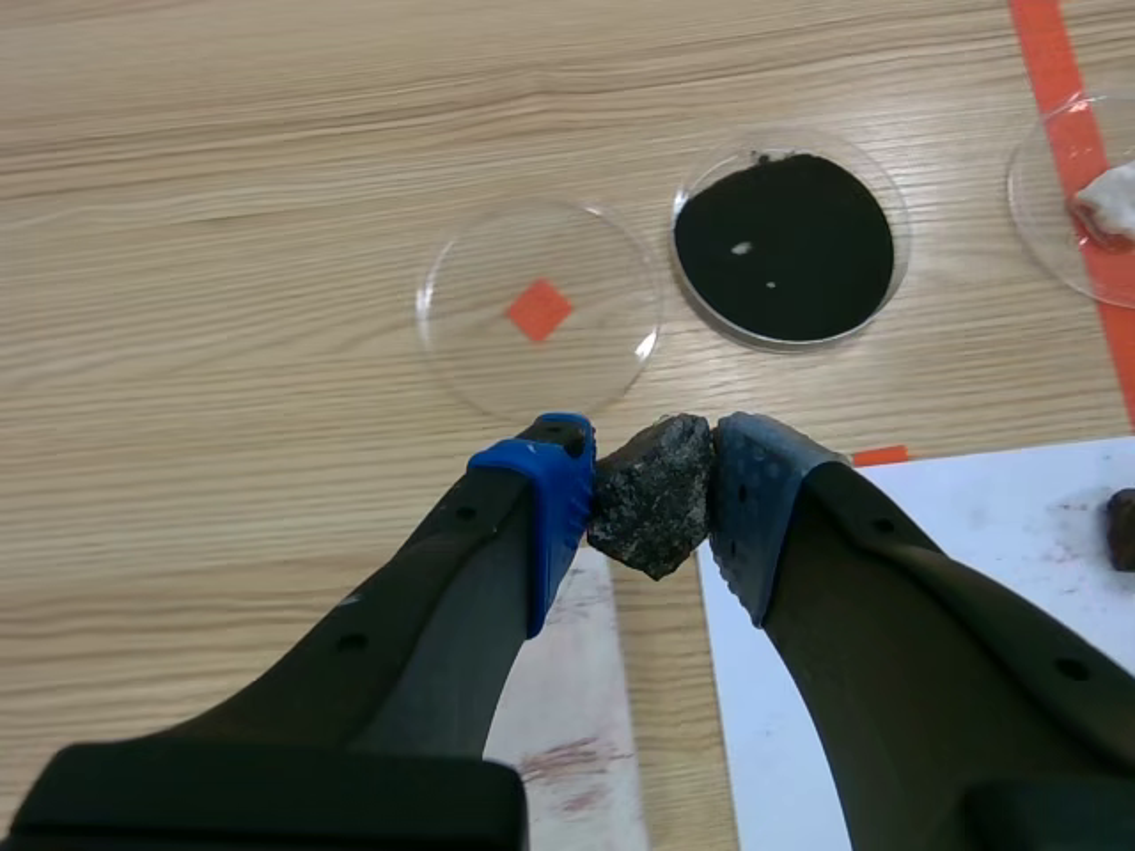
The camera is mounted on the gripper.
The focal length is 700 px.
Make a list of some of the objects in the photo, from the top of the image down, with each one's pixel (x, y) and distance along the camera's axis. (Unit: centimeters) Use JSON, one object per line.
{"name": "empty clear petri dish", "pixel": [1068, 148], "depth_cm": 27.1}
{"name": "red tape", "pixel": [1079, 153], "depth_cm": 27.0}
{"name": "petri dish with black powder", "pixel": [784, 240], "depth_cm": 26.3}
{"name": "empty clear petri dish", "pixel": [532, 307], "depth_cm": 26.1}
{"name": "red tape", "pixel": [541, 307], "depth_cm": 26.1}
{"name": "red tape", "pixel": [882, 456], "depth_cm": 24.6}
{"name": "white paper sheet", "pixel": [1031, 522], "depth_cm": 24.0}
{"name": "white paper sheet", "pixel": [563, 717], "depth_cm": 21.7}

